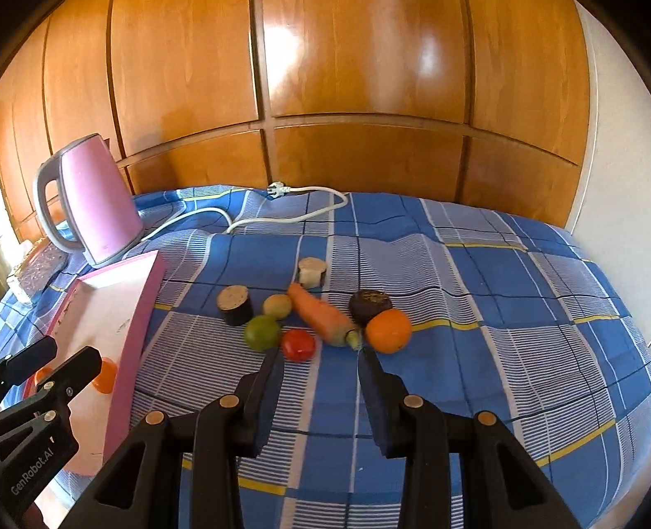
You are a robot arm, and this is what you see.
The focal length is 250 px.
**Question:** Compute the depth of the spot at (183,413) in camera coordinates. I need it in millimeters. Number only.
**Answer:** 158

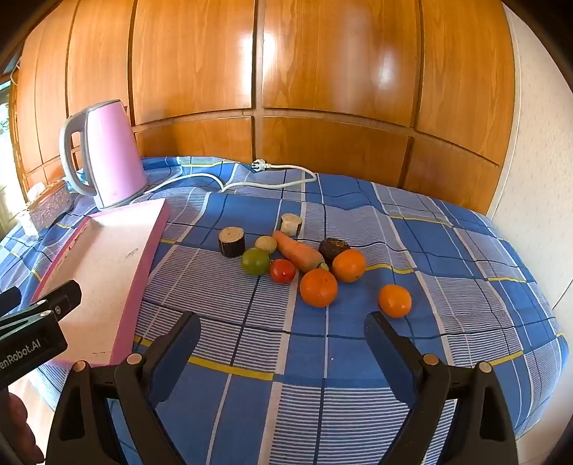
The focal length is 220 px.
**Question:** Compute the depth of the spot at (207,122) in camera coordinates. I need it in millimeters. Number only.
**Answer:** 471

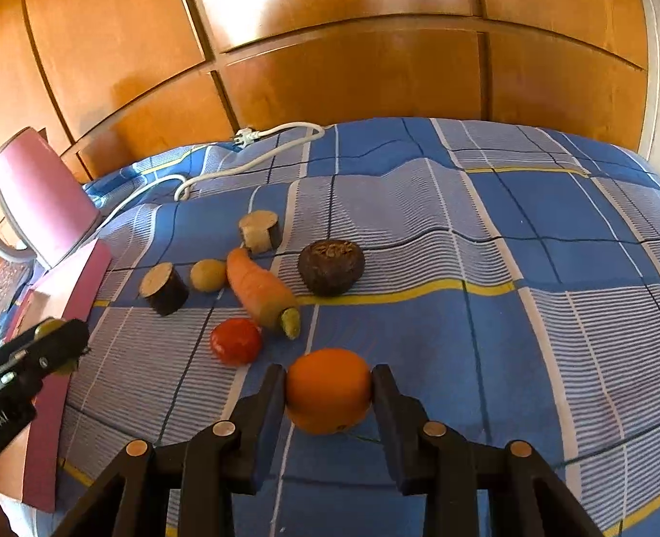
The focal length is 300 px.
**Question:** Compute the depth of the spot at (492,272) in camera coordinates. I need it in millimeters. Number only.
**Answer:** 173

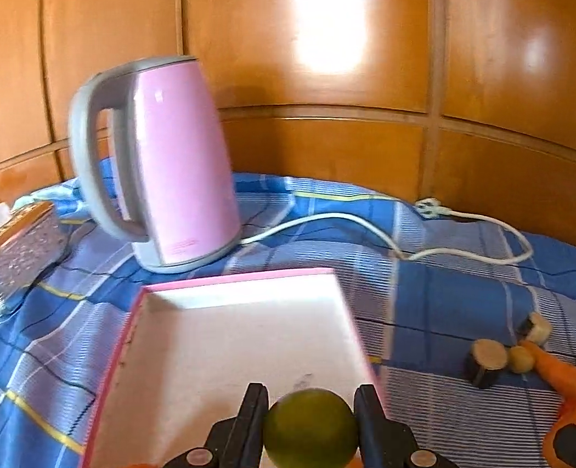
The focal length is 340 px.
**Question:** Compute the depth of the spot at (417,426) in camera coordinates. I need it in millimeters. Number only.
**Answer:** 194

